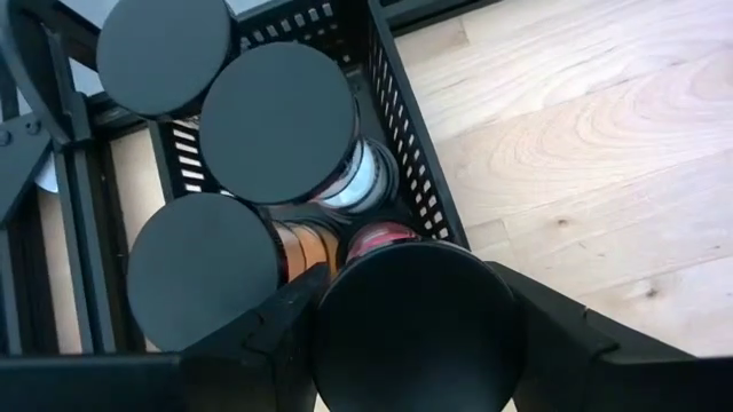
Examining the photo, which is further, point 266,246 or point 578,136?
point 578,136

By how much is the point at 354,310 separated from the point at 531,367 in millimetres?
39

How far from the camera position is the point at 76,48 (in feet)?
0.749

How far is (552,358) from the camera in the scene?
2.74 inches

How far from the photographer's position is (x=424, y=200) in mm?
163

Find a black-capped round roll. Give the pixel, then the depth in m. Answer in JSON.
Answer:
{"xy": [418, 326], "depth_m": 0.078}

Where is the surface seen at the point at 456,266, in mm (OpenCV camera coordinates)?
(19, 12, 79)

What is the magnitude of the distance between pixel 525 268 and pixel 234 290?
14.1cm

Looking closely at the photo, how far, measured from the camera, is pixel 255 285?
9.7 cm

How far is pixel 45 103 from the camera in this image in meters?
0.194

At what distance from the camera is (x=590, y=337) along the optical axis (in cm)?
6.3

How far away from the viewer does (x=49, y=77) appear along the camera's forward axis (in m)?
0.203

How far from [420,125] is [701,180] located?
143 millimetres

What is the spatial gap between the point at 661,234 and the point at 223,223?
194 millimetres

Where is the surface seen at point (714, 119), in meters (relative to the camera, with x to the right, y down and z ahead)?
(0.167, -0.044, 0.178)

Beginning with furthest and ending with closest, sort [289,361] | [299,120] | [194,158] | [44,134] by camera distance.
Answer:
[44,134] → [194,158] → [299,120] → [289,361]

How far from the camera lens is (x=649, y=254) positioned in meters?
0.175

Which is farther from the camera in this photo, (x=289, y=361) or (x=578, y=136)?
(x=578, y=136)

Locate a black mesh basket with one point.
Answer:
[400,149]
